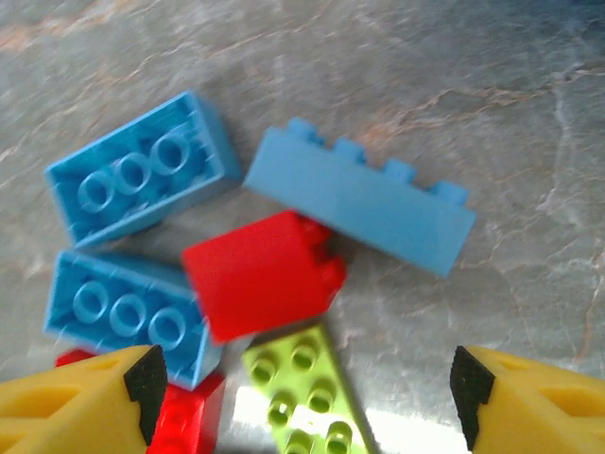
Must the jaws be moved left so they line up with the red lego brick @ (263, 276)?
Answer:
yes
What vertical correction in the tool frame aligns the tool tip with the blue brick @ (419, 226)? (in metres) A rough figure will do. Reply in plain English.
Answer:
In the end effector's frame, the vertical correction needed to align with the blue brick @ (419, 226) is 0.03 metres up.
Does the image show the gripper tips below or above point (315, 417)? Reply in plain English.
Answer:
The gripper tips appear above point (315, 417) in the image.
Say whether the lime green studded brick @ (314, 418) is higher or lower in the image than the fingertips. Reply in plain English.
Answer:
The lime green studded brick @ (314, 418) is lower in the image.
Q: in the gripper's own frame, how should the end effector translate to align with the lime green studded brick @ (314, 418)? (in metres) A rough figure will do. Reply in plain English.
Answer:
To line the gripper up with the lime green studded brick @ (314, 418), it should move 0.00 metres right and 0.05 metres down.
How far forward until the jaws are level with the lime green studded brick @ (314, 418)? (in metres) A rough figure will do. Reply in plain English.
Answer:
The lime green studded brick @ (314, 418) lies ahead of the gripper tips, along the gripper axis, by 0.02 metres.
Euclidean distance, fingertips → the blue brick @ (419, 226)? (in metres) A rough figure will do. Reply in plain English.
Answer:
The straight-line distance between the gripper tips and the blue brick @ (419, 226) is 0.05 metres.
